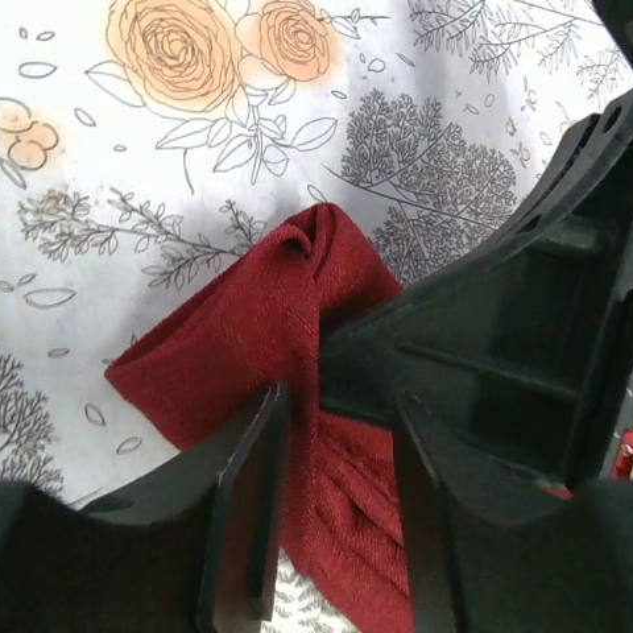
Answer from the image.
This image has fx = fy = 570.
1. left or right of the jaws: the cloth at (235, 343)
Left
